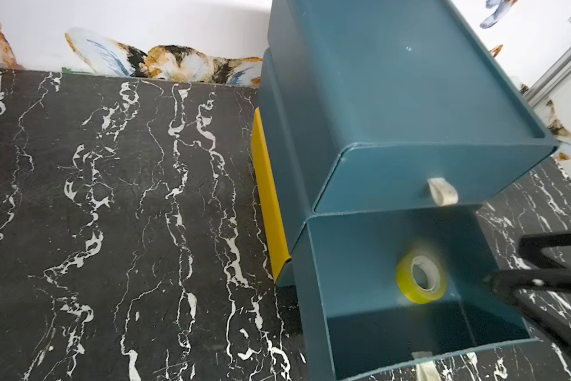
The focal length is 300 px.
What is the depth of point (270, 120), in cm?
32.6
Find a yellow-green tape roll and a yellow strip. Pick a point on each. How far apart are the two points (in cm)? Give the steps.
Yellow-green tape roll: pixel (418, 259), depth ~ 31.8 cm
Yellow strip: pixel (277, 246), depth ~ 33.9 cm
Offset in the image plane ~ 15.0 cm
Depth offset = 33.9 - 31.8 = 2.1 cm
Straight-line distance = sqrt(offset in the image plane**2 + depth offset**2) = sqrt(15.0**2 + 2.1**2) = 15.1 cm
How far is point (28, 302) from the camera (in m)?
0.293
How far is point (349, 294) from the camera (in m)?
0.294
